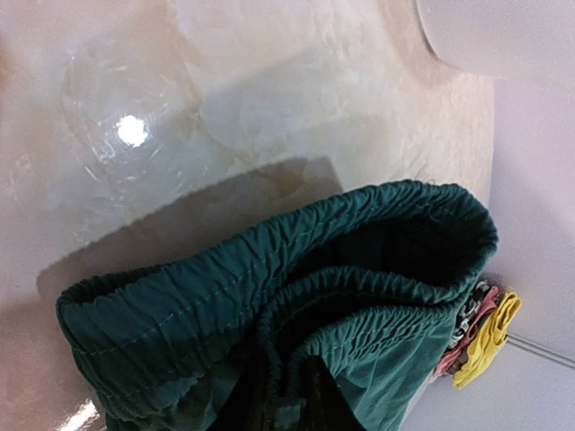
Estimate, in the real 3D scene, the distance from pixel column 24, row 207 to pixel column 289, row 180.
~10.1 centimeters
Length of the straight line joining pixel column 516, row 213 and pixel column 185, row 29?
~72.0 centimeters
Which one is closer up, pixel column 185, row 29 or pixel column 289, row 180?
pixel column 185, row 29
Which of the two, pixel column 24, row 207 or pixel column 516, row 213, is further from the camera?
pixel column 516, row 213
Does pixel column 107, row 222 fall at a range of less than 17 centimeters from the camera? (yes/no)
yes
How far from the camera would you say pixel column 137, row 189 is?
~8.7 centimeters
